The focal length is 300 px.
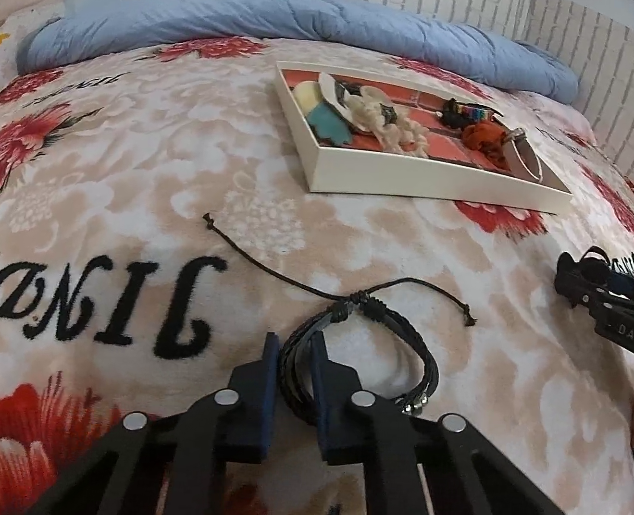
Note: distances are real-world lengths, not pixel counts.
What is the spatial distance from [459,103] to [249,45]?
1.540ft

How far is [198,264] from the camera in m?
0.14

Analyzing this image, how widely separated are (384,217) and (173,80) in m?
0.36

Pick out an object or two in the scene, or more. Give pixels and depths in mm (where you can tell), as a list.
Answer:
- black braided bracelet (419, 352)
- tray (415, 179): 202 mm

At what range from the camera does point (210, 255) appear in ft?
0.49

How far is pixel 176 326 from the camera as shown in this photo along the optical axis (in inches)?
4.77

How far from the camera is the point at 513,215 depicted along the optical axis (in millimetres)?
242

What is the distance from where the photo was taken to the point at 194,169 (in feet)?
0.64

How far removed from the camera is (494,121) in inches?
14.27

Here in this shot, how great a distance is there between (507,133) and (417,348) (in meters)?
0.32

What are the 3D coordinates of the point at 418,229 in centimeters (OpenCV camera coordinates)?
(7.0, -1.9, 19.6)

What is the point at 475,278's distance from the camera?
177 mm

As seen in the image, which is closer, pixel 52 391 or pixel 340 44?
pixel 52 391

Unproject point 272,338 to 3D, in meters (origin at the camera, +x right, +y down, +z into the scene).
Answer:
(-0.017, 0.032, 0.113)

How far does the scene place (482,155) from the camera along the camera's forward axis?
313mm

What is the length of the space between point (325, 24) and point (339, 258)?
0.78m

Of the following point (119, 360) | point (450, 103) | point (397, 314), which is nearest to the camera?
point (119, 360)

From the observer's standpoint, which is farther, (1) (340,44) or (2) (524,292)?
(1) (340,44)
